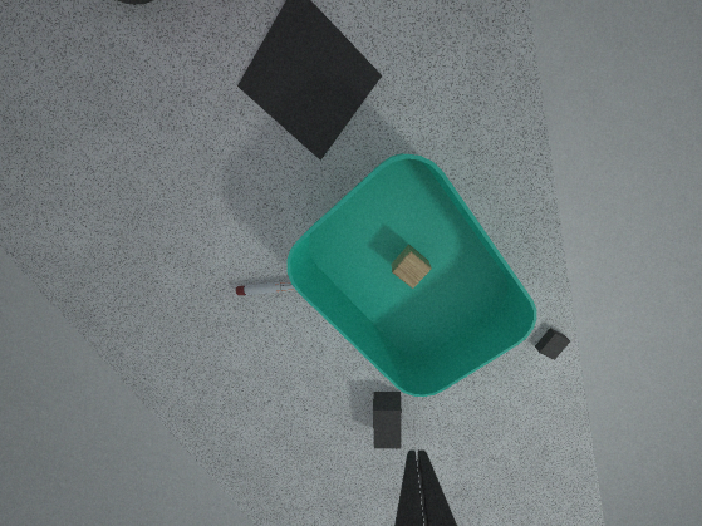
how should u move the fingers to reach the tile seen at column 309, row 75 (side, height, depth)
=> 74 millimetres to the left; 140 millimetres up; 290 millimetres forward
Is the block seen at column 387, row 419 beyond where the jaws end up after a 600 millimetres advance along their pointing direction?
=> Nope
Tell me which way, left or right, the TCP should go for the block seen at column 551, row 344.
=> Right
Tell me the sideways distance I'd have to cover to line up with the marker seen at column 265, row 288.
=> 145 millimetres to the left
